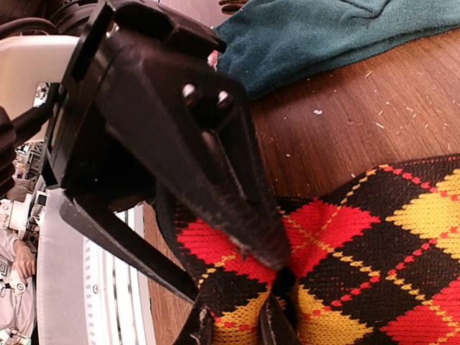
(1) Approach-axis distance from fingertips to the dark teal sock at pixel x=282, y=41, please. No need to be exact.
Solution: 9 centimetres
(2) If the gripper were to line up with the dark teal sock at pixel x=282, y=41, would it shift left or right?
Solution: right
